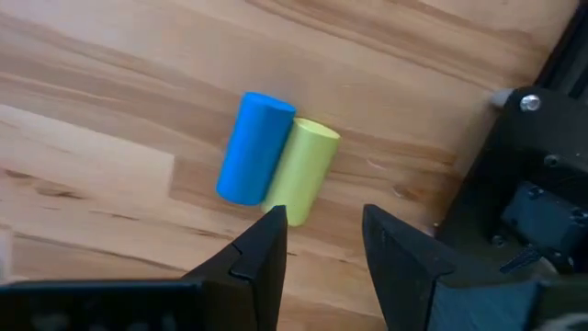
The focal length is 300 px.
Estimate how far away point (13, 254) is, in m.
0.219
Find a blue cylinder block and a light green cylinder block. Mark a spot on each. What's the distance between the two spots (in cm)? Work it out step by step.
Blue cylinder block: at (255, 146), depth ≈ 16.4 cm
Light green cylinder block: at (301, 170), depth ≈ 16.9 cm
Gap in the image plane ≈ 2.9 cm
Depth gap = 16.9 − 16.4 = 0.5 cm
Total distance = √(gap in the image plane² + depth gap²) = √(2.9² + 0.5²) = 2.9 cm
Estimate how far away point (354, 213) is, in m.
0.213
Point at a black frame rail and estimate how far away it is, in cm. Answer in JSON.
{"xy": [562, 57], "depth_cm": 16.7}
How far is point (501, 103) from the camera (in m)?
0.185
